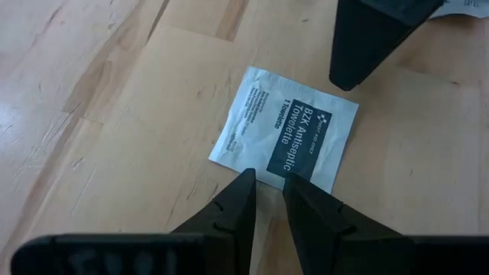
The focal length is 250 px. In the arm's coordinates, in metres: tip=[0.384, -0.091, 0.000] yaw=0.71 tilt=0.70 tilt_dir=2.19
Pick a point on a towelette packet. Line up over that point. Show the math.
Towelette packet: at (284, 127)
Spot straight below the gripper: (269, 182)
Error right in the picture ≈ 0.005 m
Error up in the picture ≈ 0.022 m
Picture right, in the arm's axes = (cos(yaw), sin(yaw)) = (cos(0.71), sin(0.71)) = (0.758, 0.652)
Picture up, in the arm's axes = (-sin(yaw), cos(yaw)) = (-0.652, 0.758)
Move = error right × picture right + error up × picture up = 0.005 × (0.758, 0.652) + 0.022 × (-0.652, 0.758) = (-0.011, 0.020) m
Goal = tip + move = (0.384, -0.091) + (-0.011, 0.020) = (0.373, -0.071) m
Distance to move = √((-0.011)² + 0.020²) = 0.023 m
Lined up before moving (within 0.02 m)? 0.023 ≥ 0.02, so no
